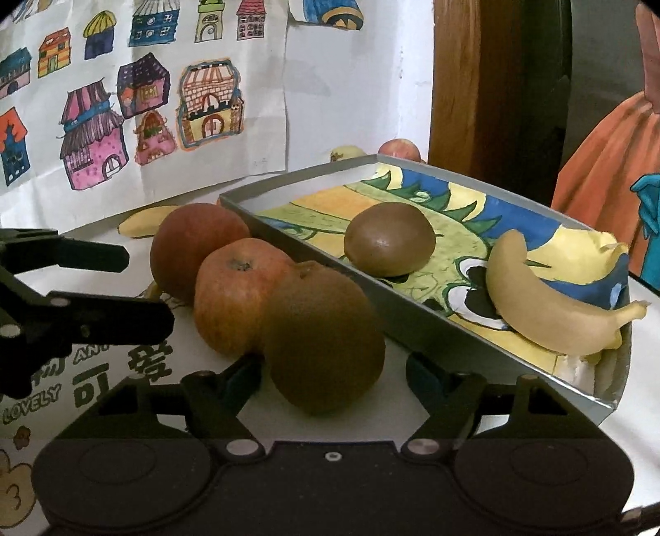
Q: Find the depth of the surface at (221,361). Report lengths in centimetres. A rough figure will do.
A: 17 cm
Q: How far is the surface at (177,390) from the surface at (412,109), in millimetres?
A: 522 mm
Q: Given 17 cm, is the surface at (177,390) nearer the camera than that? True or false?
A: True
